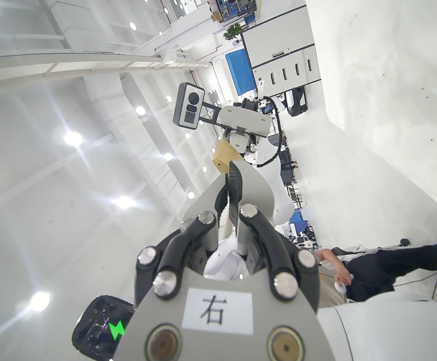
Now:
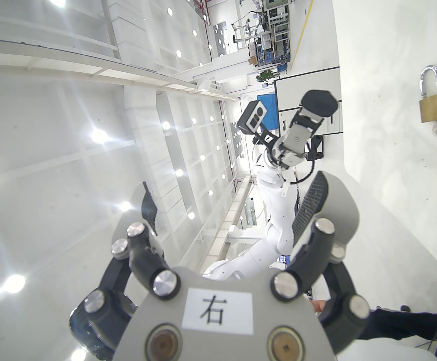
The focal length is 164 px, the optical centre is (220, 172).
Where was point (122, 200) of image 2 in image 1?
[118, 196]
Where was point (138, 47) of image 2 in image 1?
[86, 29]
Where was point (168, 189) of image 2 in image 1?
[161, 176]
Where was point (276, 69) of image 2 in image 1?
[243, 22]
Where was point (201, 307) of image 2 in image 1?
on the gripper
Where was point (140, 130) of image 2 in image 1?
[114, 121]
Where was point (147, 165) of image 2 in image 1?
[132, 157]
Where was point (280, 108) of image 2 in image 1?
[252, 64]
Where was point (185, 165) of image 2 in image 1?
[172, 148]
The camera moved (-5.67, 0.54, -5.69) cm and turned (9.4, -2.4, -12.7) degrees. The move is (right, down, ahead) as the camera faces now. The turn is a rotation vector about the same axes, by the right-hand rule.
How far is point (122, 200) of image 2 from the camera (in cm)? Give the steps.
In image 1: (118, 196)
Lens distortion: small
With the camera's turn undone = (118, 196) rotated by (-9.4, 2.4, 12.7) degrees = (119, 200)
Disparity in x = 119 - 122 = -3 px, too small to triangulate
Depth by eye ≈ 366.6 cm
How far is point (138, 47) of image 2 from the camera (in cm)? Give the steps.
In image 1: (86, 29)
Lens distortion: too large to triangulate
Depth by eye ≈ 390.5 cm
